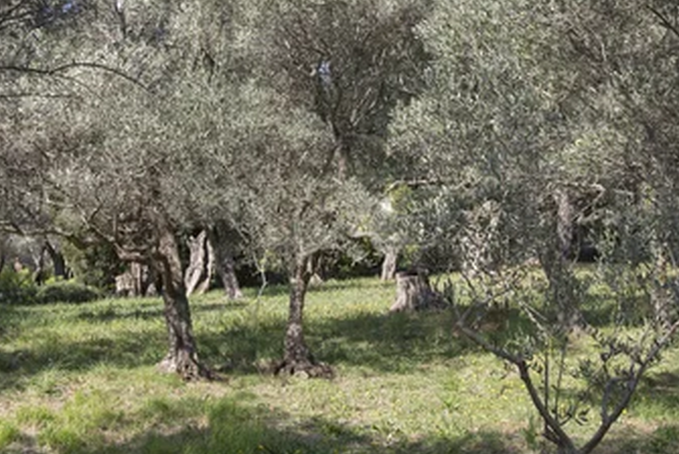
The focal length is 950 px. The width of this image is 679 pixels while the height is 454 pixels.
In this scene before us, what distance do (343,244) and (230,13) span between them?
811 cm

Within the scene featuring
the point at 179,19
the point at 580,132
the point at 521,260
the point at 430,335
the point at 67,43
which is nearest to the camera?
the point at 521,260

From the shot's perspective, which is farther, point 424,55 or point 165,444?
point 424,55

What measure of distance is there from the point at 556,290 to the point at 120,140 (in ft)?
28.1

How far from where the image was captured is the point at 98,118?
50.2 ft

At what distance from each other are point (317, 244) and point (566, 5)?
6.62 metres

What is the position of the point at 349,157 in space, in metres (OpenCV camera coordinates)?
(0.22, -1.50, 20.38)

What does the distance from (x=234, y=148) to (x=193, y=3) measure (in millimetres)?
9433

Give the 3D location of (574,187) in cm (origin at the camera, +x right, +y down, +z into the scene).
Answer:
(295, -49, 1181)

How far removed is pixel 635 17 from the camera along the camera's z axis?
1095 centimetres

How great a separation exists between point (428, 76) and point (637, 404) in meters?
6.57

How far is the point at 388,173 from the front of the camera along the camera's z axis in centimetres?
1912

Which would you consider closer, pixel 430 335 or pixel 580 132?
pixel 580 132

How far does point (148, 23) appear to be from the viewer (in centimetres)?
2856

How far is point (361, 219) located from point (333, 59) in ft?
16.2

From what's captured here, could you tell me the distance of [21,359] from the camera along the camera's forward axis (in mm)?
18021

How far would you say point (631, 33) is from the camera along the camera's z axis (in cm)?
1130

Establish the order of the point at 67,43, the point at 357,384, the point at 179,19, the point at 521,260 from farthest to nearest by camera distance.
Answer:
the point at 179,19 → the point at 357,384 → the point at 67,43 → the point at 521,260

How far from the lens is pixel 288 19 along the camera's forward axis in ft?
64.1

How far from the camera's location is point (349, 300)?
89.8 ft

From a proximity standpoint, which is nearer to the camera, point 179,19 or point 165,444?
point 165,444

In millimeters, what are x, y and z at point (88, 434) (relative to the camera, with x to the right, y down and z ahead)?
(-3196, 2635, 12556)

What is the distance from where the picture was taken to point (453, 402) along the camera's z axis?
14323 millimetres
